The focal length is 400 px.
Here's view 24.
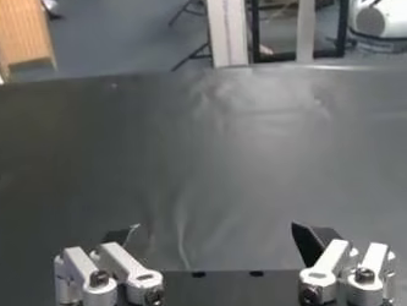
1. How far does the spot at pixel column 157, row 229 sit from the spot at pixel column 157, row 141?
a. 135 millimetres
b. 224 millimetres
a
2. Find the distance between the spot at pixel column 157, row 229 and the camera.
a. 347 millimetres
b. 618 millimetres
a
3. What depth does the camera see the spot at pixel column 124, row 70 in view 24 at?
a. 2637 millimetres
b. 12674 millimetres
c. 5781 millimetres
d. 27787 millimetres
a
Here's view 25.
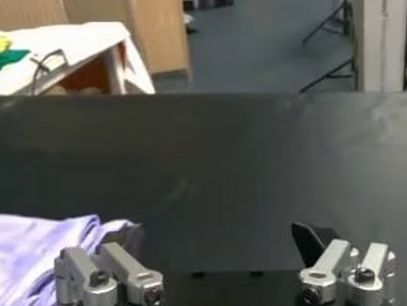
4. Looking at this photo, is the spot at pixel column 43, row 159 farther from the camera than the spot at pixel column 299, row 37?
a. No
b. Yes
a
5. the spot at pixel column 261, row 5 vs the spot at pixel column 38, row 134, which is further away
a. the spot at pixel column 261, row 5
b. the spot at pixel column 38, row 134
a
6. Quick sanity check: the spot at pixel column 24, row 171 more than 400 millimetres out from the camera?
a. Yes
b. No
a
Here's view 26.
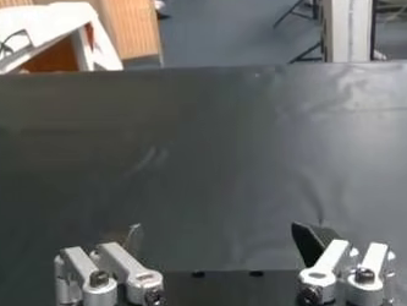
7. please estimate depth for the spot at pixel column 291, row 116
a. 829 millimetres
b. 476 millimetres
b
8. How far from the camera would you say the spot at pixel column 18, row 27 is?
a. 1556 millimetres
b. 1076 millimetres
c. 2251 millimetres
b
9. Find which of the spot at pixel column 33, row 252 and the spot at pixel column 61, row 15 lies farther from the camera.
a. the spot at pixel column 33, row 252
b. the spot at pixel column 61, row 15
b
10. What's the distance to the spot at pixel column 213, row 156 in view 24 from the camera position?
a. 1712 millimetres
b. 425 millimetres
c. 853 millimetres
b
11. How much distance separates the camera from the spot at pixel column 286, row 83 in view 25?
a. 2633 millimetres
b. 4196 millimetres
a
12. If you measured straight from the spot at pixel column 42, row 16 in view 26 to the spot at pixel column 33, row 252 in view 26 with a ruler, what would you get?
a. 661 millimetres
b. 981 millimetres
b
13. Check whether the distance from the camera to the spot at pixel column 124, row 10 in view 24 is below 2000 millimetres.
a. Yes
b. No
b
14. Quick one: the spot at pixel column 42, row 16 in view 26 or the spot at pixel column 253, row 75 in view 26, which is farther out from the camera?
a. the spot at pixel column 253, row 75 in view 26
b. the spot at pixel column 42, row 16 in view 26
b
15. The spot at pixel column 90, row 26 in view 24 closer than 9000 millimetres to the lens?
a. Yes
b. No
a
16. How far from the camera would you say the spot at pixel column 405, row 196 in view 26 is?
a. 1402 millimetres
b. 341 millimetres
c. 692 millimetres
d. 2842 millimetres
b
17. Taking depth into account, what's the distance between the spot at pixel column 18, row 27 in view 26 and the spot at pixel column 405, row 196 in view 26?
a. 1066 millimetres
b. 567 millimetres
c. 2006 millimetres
a
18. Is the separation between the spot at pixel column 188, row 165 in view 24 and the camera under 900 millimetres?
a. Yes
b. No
a
